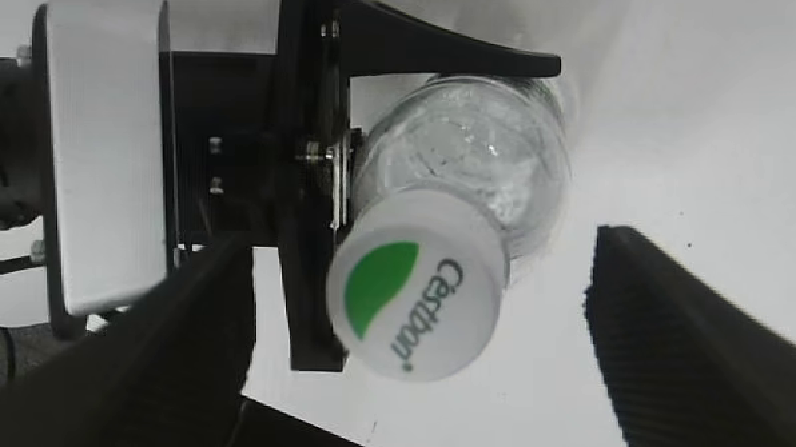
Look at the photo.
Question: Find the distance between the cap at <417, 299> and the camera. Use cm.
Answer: 11.1 cm

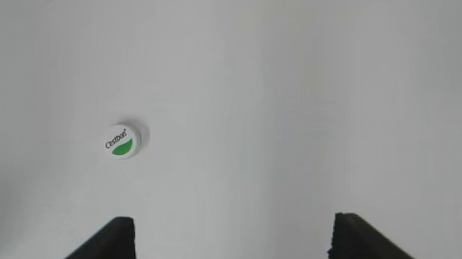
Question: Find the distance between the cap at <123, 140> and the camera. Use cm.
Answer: 33.6 cm

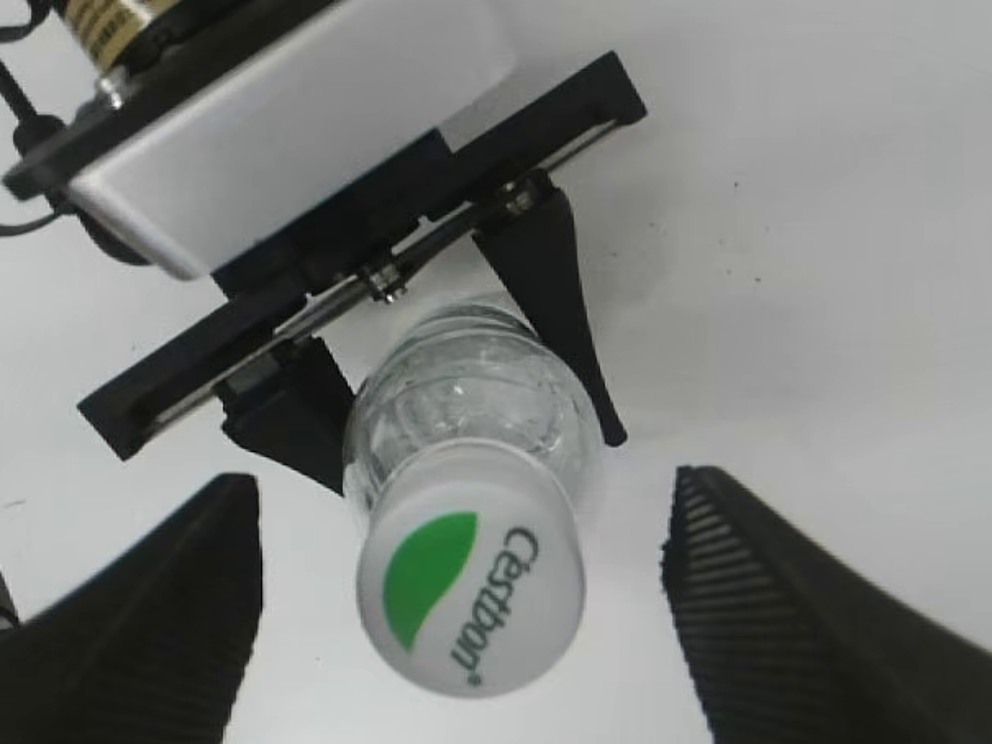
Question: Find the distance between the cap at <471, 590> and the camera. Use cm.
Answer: 10.6 cm

